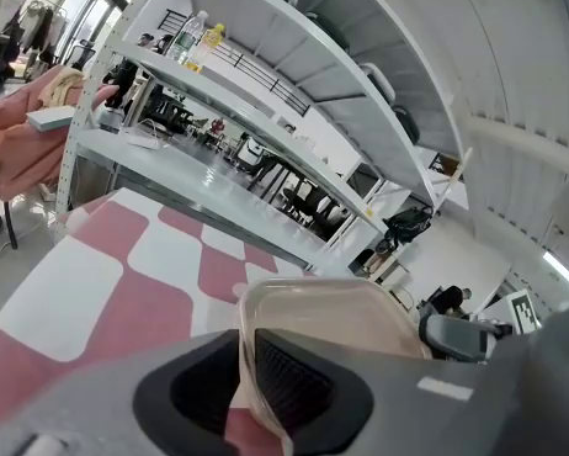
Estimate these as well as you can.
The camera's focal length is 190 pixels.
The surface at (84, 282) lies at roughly 8.0 centimetres from the camera.
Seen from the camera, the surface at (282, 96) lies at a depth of 652.5 centimetres.
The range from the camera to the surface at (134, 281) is 11.5 centimetres.
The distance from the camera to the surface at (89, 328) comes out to 6.4 centimetres.
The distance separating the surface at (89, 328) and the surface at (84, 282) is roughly 3.7 centimetres.
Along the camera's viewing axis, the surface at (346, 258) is 194.1 centimetres out.
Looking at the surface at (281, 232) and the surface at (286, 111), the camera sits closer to the surface at (281, 232).
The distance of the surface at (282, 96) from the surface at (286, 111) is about 59.4 centimetres.
